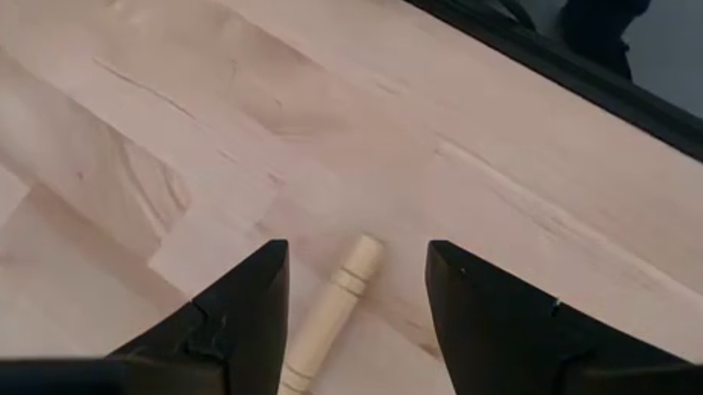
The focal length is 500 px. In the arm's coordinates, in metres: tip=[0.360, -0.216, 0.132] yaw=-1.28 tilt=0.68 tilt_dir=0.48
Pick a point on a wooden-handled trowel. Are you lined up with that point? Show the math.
Wooden-handled trowel: pixel (328, 313)
Going straight down, the gripper lands at: (380, 309)
Offset right in the picture ≈ -0.024 m
Offset up in the picture ≈ -0.002 m
Picture right, in the arm's axes = (cos(yaw), sin(yaw)) = (cos(-1.28), sin(-1.28)) = (0.287, -0.958)
Picture up, in the arm's axes = (-sin(yaw), cos(yaw)) = (0.958, 0.287)
Move = offset right · picture right + offset up · picture up = -0.024 · (0.287, -0.958) + (-0.002) · (0.958, 0.287) = (-0.009, 0.022) m
Target = tip + move = (0.360, -0.216) + (-0.009, 0.022) = (0.351, -0.194) m
Length of the move = √((-0.009)² + 0.022²) = 0.024 m
Lined up (within 0.02 m)? 0.024 ≥ 0.02, so no
